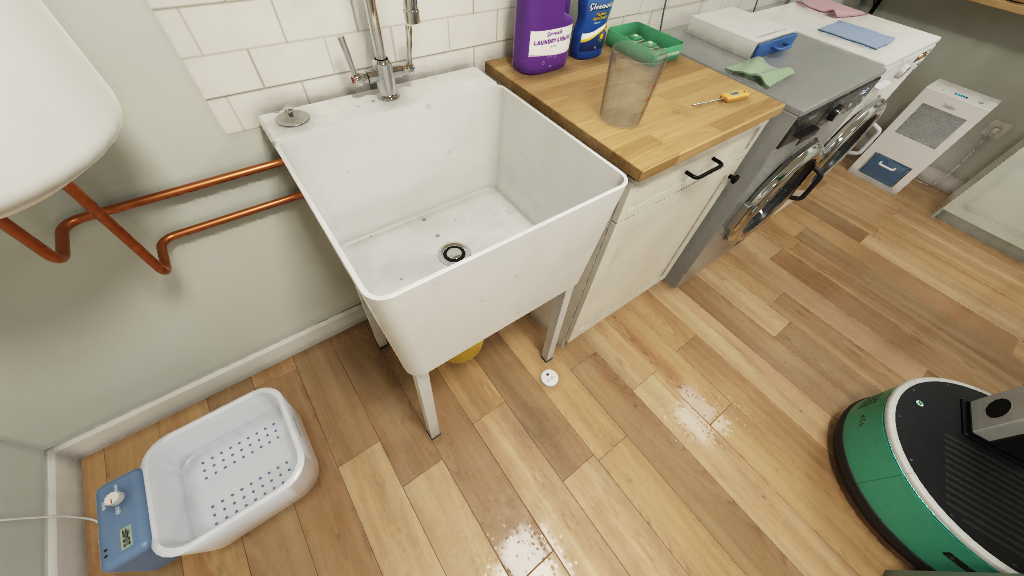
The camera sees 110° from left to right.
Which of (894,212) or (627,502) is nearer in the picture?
(627,502)

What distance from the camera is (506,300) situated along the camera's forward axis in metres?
0.78

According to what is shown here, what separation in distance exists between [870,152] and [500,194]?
2622 mm

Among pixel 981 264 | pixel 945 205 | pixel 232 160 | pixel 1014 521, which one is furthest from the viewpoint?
pixel 945 205

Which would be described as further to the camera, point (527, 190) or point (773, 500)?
point (773, 500)

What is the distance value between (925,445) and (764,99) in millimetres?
1104

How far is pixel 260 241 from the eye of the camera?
993 mm

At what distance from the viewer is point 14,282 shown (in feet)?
2.42

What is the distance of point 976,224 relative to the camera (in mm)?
2016

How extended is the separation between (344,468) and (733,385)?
144.1 centimetres

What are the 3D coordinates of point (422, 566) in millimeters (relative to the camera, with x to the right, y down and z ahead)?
(-252, 784, 1014)

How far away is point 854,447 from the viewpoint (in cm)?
116.8

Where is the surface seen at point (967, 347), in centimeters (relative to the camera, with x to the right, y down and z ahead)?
(203.0, 26.5, 160.5)

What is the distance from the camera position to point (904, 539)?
3.417 feet

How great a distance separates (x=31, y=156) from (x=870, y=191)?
11.199ft

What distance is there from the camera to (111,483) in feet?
3.04

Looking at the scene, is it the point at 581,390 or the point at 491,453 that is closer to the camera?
the point at 491,453

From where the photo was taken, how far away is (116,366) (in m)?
0.99

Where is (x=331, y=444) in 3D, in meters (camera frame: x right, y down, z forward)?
(-0.594, 0.515, 1.185)

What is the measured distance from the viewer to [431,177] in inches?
39.85

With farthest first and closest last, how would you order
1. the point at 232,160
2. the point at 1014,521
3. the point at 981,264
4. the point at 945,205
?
the point at 945,205
the point at 981,264
the point at 1014,521
the point at 232,160

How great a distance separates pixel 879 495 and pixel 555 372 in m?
1.02

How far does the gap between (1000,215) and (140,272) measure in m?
3.70
